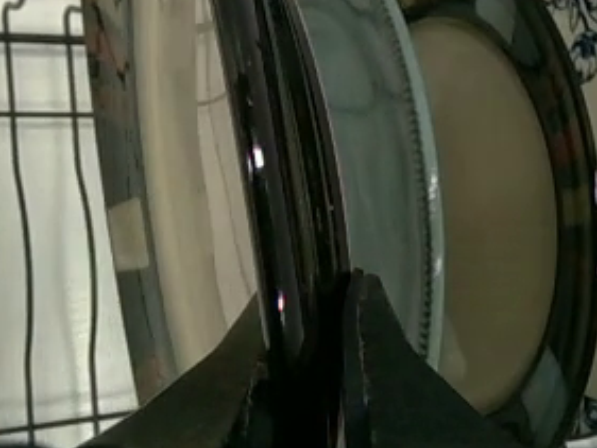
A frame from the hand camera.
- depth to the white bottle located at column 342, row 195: Can't see any white bottle.
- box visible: No.
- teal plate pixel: column 362, row 92
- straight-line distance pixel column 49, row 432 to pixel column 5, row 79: 0.161 meters.
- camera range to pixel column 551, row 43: 0.251 meters.
